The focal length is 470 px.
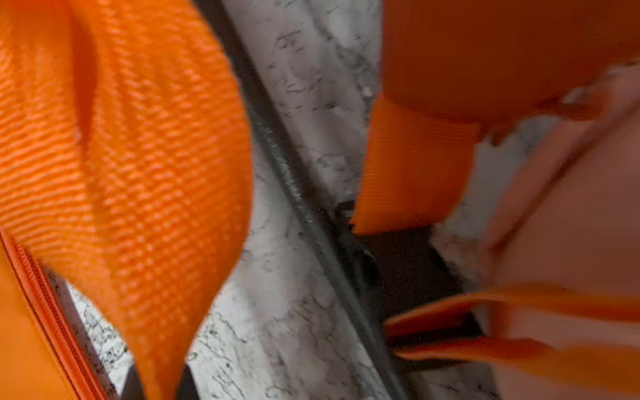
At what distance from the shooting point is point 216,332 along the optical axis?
0.225 meters

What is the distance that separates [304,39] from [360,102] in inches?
1.57

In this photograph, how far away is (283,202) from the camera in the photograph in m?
0.230

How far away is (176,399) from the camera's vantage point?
0.270ft

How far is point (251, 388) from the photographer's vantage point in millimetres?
237

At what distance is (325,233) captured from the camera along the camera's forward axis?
0.745 feet

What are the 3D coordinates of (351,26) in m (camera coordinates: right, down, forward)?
(0.013, -0.077, 0.232)

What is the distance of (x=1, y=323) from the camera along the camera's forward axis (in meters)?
0.171

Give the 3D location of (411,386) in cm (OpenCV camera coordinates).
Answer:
(3.7, 8.1, 26.6)

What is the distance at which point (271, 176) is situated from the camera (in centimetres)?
22.4

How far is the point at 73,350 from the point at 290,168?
11.9 centimetres

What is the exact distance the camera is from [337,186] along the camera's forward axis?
0.242 metres

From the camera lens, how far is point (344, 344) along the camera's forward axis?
256mm

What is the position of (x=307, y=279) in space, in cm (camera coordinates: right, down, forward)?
(-0.9, 3.4, 24.2)
